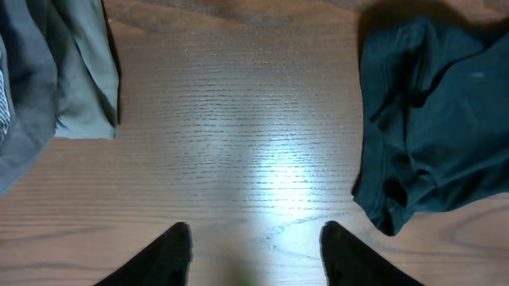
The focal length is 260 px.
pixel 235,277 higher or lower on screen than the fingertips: Lower
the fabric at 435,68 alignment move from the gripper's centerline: Right: 12.0 centimeters; up: 4.2 centimeters
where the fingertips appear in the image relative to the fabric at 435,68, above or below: Below
